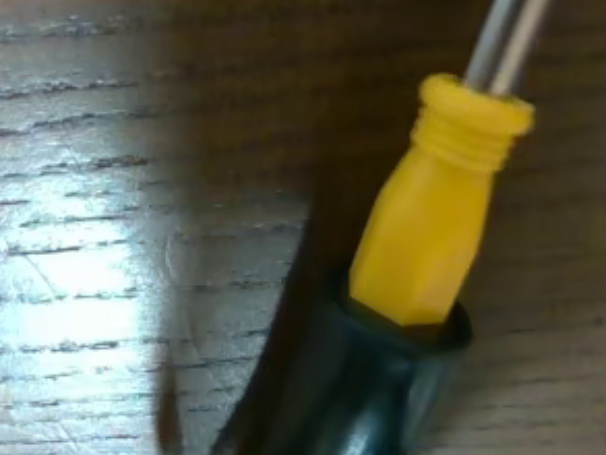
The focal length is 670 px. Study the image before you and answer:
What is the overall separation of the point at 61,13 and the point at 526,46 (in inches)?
1.88

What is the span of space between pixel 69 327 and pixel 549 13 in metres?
0.067

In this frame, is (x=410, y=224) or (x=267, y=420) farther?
(x=267, y=420)

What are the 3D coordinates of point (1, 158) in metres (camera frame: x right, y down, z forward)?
(-0.035, -0.008, 0.076)

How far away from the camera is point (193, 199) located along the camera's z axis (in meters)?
0.078

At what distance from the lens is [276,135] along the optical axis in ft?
0.246

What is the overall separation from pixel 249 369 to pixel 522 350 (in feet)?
0.118

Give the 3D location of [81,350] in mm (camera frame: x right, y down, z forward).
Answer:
(-30, 17, 88)

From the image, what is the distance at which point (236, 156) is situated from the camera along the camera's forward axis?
76 mm

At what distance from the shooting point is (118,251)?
8.1 cm

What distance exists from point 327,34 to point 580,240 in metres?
0.039

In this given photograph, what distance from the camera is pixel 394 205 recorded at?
0.222 ft

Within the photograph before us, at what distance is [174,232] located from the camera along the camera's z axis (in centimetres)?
8.0

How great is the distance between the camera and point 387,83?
0.073 m

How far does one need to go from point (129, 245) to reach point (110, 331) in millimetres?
14

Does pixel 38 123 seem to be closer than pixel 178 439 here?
Yes

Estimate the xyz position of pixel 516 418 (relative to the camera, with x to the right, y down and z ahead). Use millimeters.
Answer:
(30, 27, 93)

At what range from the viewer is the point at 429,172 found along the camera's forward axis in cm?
6.6

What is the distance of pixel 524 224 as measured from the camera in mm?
80

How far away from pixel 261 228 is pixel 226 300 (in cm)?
1.1

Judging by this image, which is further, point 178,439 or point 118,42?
point 178,439
